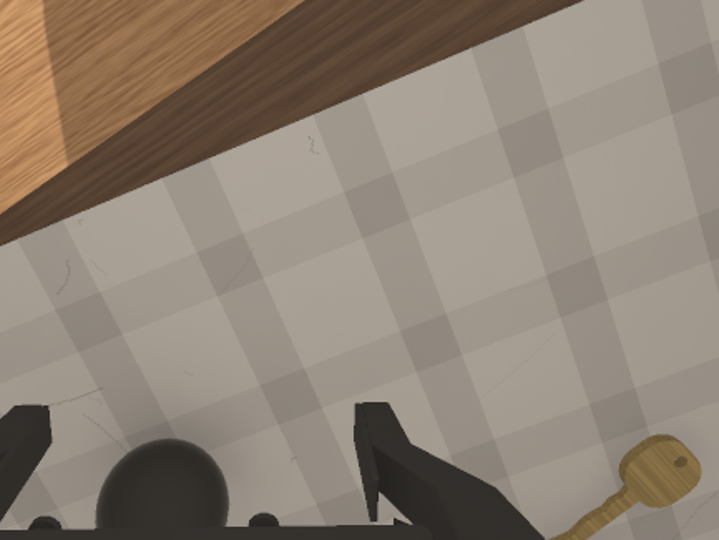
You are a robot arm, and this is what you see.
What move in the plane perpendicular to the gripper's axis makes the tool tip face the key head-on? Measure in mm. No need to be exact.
130 millimetres to the right and 35 millimetres down

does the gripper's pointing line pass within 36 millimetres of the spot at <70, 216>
no

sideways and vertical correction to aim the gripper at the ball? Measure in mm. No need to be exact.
10 millimetres to the left and 17 millimetres down

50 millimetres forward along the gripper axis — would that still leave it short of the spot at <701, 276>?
no

